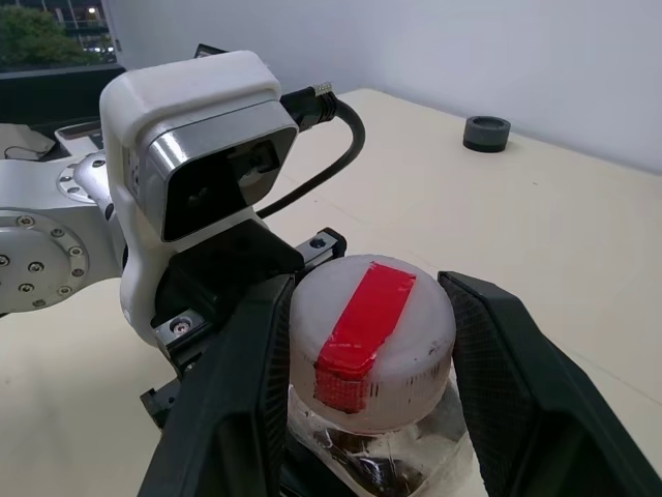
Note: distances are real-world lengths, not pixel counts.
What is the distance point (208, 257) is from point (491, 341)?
10.5 centimetres

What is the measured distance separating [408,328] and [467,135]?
602 millimetres

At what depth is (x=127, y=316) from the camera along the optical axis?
0.529 feet

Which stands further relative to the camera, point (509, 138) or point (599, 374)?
point (509, 138)

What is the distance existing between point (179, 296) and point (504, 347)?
4.47 inches

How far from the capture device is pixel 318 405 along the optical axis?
8.4 cm

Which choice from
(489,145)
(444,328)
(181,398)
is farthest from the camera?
(489,145)

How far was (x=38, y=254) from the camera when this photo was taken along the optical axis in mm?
180

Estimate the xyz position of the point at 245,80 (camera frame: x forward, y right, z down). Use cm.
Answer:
(11.2, -2.2, -4.7)

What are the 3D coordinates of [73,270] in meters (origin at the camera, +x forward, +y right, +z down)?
(0.193, -0.120, 0.010)

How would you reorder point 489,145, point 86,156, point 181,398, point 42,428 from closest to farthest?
point 181,398 < point 86,156 < point 42,428 < point 489,145

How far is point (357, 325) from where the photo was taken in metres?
0.084

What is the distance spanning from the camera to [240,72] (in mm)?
112

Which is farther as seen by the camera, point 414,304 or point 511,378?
point 414,304

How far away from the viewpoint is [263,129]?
11.2 centimetres

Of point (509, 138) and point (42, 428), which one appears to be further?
point (509, 138)

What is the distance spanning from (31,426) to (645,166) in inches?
28.64

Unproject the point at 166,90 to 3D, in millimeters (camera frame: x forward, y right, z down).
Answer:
(102, -40, -40)

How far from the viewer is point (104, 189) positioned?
17.5cm

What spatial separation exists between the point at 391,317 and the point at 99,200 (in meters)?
0.148

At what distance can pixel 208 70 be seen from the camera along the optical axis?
0.358 feet

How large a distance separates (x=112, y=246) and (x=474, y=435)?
179mm

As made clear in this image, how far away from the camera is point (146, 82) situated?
0.332 feet
